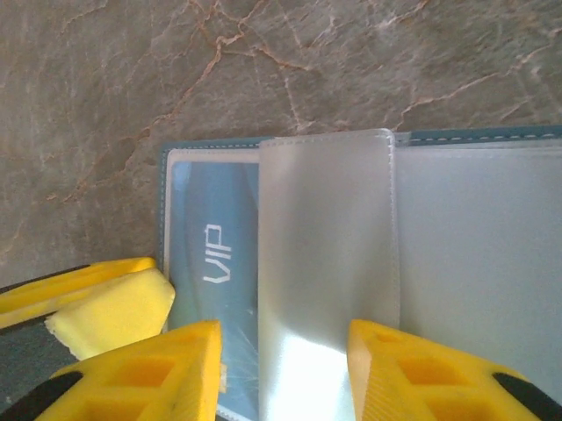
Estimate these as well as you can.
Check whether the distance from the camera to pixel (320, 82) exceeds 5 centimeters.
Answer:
yes
